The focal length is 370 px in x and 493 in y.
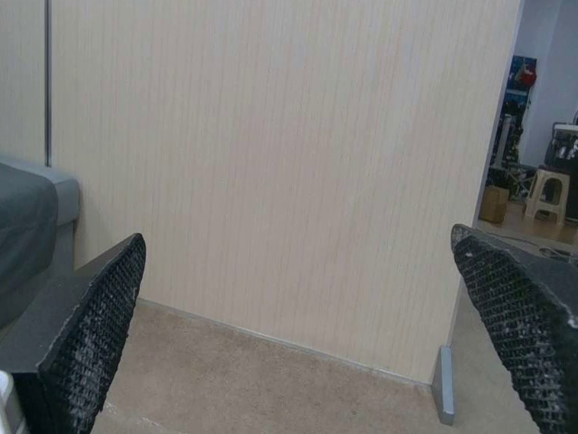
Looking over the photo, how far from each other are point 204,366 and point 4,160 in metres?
0.829

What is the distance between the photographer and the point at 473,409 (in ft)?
3.586

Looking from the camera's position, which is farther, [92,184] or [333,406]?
[92,184]

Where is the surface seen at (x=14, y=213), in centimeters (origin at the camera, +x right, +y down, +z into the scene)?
(-71.3, -0.7, 92.1)

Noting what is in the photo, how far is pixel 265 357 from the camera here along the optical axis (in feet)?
3.611

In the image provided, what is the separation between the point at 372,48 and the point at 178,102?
0.574 meters

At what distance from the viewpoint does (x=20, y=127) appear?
1.203 metres

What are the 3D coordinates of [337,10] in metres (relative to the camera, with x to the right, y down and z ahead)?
(0.128, -0.415, 1.016)

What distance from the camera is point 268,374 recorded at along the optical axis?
103.9 centimetres

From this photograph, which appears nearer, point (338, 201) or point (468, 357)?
point (338, 201)

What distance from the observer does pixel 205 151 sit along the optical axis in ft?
3.701

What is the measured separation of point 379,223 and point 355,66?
33.7cm

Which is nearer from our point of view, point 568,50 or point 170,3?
point 170,3

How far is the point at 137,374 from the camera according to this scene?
3.036 ft

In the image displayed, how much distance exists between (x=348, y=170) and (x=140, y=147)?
0.650 m

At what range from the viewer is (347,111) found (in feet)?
3.454

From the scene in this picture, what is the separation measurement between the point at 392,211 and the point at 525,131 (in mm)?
5520

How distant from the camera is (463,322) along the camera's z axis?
62.10 inches

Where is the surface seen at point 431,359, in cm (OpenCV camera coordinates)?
(42.8, 32.3, 113.2)

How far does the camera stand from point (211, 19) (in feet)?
3.492

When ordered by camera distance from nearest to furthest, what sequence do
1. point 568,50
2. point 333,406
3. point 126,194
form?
point 333,406 → point 126,194 → point 568,50

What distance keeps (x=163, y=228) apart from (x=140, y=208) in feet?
0.288

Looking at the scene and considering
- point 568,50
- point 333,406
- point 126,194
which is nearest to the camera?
point 333,406
